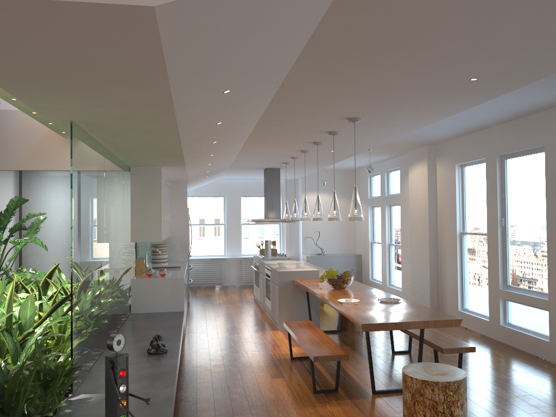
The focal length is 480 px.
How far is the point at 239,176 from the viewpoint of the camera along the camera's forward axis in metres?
10.8

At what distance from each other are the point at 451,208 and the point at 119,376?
5750mm

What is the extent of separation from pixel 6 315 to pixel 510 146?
5.51 metres

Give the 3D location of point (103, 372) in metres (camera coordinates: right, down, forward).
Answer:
(-1.37, 1.29, 3.79)

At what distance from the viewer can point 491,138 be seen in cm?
617

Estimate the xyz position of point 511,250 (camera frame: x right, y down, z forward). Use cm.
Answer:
(287, 52, 592)

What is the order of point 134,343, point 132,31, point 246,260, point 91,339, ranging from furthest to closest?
point 246,260, point 134,343, point 91,339, point 132,31

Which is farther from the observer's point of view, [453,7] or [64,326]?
[64,326]

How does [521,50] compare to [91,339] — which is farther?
[91,339]

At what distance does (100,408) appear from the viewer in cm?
307

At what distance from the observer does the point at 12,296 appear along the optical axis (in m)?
3.55

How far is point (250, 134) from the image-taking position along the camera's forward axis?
549 cm

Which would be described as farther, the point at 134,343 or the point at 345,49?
the point at 134,343

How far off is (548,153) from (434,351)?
8.23ft

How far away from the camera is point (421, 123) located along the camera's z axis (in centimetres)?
494

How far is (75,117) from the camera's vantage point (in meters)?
3.27

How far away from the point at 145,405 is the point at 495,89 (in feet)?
11.0

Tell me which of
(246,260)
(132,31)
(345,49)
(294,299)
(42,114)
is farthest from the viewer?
(246,260)

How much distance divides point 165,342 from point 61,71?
3.11 meters

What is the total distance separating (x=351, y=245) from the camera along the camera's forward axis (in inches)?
450

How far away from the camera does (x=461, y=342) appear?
14.8 ft

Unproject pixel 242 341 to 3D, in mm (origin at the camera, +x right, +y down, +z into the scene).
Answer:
(-457, 1705, 6183)

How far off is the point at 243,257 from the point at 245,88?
8.45m
